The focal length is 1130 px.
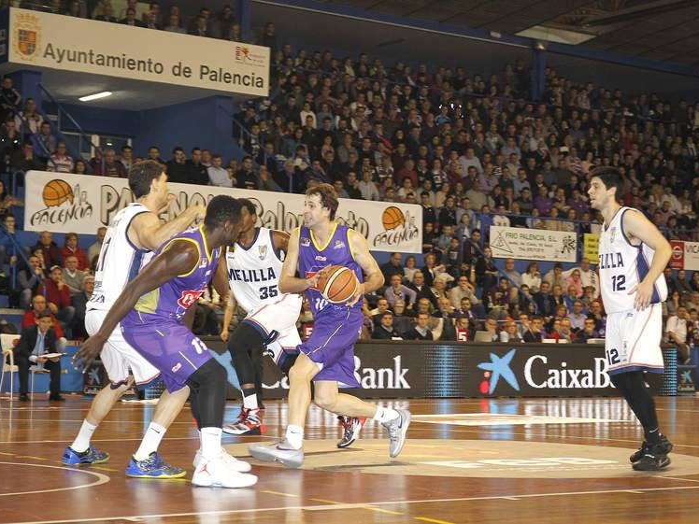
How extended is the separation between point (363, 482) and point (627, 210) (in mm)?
3080

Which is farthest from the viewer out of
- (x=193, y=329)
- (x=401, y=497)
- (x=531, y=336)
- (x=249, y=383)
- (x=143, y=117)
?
(x=143, y=117)

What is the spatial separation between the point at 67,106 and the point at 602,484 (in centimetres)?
2284

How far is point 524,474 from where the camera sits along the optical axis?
8.16 metres

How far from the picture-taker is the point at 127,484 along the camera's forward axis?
7.29 metres

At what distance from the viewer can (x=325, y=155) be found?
26.1 m

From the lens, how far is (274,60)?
92.6 ft

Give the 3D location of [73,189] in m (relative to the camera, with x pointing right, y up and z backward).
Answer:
(-5.03, 1.33, -20.66)

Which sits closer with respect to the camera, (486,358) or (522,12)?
(486,358)

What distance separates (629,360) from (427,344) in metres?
12.0

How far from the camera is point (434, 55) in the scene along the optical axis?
117ft

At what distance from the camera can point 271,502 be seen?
6570 mm

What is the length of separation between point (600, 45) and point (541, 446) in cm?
2727

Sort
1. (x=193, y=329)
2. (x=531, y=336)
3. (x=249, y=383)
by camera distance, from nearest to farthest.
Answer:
(x=249, y=383) → (x=193, y=329) → (x=531, y=336)

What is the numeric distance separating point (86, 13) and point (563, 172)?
1367 centimetres

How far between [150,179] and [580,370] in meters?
16.0

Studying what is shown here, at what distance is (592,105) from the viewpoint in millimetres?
36062

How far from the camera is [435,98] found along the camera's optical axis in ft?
103

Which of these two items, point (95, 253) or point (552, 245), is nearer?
point (95, 253)

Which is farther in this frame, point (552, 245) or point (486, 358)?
point (552, 245)

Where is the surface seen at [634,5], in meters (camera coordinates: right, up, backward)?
(7.97, 7.18, -31.69)

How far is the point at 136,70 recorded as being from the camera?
23734 millimetres

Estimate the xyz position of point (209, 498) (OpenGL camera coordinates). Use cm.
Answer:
(-83, -140, -672)
